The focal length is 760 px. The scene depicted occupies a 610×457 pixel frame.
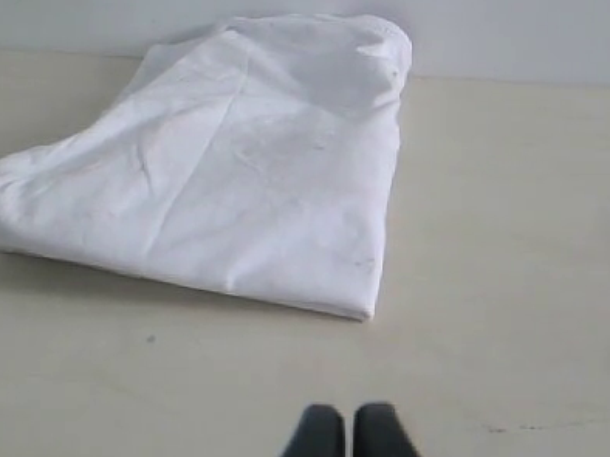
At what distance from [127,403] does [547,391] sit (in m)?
0.195

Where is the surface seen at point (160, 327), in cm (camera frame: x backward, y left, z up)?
(-39.4, 7.3, -5.1)

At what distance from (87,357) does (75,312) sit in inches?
1.41

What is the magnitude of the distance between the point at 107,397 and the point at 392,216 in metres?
0.207

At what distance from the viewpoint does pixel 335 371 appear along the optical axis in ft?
1.202

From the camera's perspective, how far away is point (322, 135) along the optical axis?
490 mm

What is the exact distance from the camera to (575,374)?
36.2 cm

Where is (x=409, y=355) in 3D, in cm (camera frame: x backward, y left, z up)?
(-37.4, -5.2, -6.3)

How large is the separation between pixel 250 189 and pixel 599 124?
0.973 feet

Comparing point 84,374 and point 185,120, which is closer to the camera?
point 84,374

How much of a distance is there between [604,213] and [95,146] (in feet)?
1.044

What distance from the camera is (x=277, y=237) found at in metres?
0.406

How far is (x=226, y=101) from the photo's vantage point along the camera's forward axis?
0.535m

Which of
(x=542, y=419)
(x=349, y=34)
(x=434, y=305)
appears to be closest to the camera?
(x=542, y=419)

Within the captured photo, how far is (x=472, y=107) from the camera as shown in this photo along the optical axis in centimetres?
60.2

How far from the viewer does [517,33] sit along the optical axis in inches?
24.10

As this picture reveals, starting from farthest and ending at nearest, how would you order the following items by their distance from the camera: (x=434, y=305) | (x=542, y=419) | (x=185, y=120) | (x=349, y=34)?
(x=349, y=34) → (x=185, y=120) → (x=434, y=305) → (x=542, y=419)

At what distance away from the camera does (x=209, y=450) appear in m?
0.330

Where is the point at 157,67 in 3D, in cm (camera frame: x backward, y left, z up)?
(-62.1, 11.6, 12.7)

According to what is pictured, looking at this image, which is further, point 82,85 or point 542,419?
point 82,85

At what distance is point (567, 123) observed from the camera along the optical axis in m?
0.578

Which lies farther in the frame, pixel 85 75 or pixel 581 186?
pixel 85 75

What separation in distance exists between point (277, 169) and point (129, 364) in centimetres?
14.7
